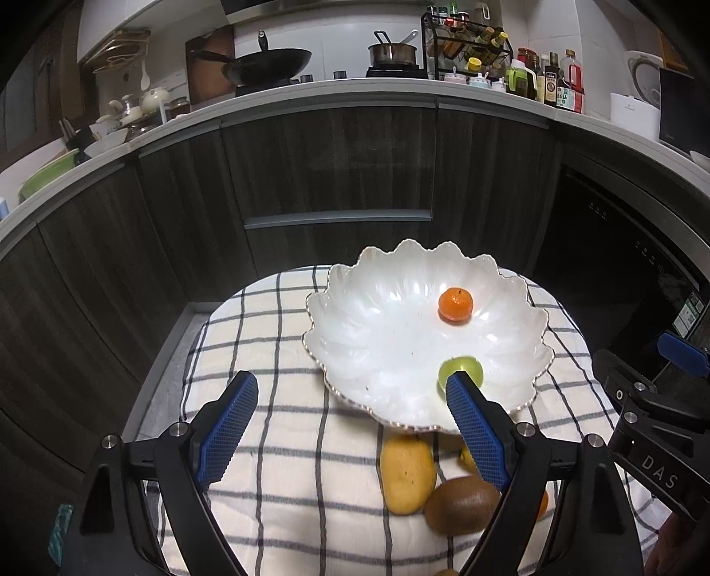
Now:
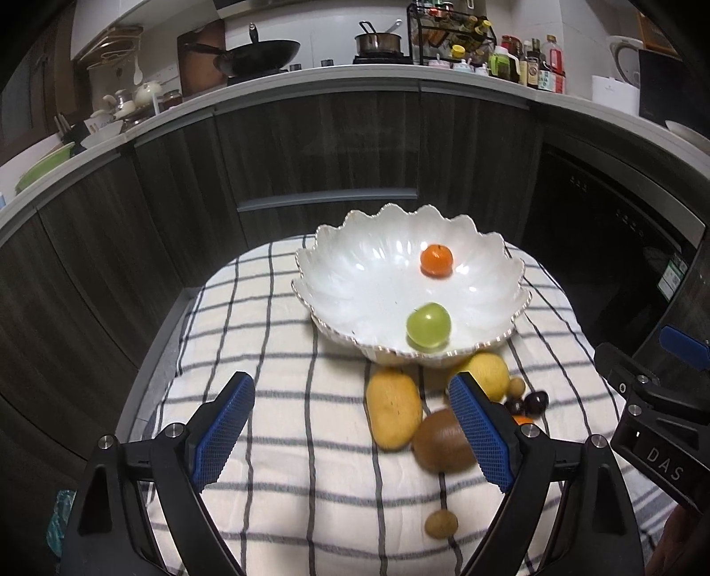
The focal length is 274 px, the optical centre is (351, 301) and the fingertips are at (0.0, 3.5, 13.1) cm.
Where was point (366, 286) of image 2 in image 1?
[381, 332]
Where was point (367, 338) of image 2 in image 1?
[381, 397]
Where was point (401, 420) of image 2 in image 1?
[415, 489]
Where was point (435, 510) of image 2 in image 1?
[441, 569]
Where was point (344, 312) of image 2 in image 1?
[358, 364]
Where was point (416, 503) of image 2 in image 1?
[424, 562]
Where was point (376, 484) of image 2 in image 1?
[386, 545]
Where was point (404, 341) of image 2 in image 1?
[420, 399]
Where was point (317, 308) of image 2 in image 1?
[328, 362]
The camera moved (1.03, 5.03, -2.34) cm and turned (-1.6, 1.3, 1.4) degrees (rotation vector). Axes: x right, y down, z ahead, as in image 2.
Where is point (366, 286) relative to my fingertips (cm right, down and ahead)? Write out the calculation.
In image 1: (381, 332)
Lens distortion: small
Without the rotation = (381, 332) rotated by (1.6, -1.3, -1.4) degrees = (375, 324)
Disparity in y = 324 - 286 = 38 px
Pixels from centre = 324 - 301 = 23 px
Depth = (focal length * move down - pixels from centre * move ahead) / disparity = (274 * 5.03 - 23 * (-2.34)) / 38 = (1378.22 - (-53.82)) / 38 = 1432.04 / 38 = 37.7 cm
Right of the camera = (x - centre x) * depth / focal length = (366 - 351) * 37.7 / 274 = 2.1 cm
Down from the camera = (y - centre y) * depth / focal length = (286 - 301) * 37.7 / 274 = -2.1 cm
From the fingertips = (right, down, depth) - fingertips = (2.1, -2.1, 37.7) - (0.0, 3.5, 13.1) = (2.1, -5.6, 24.6) cm
Between the fingers? no
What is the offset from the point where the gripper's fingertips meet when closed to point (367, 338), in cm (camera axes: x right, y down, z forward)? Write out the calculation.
In image 1: (381, 397)
Lens distortion: small
Without the rotation = (381, 397) rotated by (1.6, -1.3, -1.4) degrees = (377, 388)
Disparity in y = 388 - 338 = 50 px
Pixels from centre = 388 - 301 = 87 px
Depth = (focal length * move down - pixels from centre * move ahead) / disparity = (274 * 5.03 - 87 * (-2.34)) / 50 = (1378.22 - (-203.58)) / 50 = 1581.8 / 50 = 31.6 cm
Right of the camera = (x - centre x) * depth / focal length = (367 - 351) * 31.6 / 274 = 1.8 cm
Down from the camera = (y - centre y) * depth / focal length = (338 - 301) * 31.6 / 274 = 4.3 cm
From the fingertips = (right, down, depth) - fingertips = (1.8, 4.3, 31.6) - (0.0, 3.5, 13.1) = (1.8, 0.8, 18.5) cm
Between the fingers? no
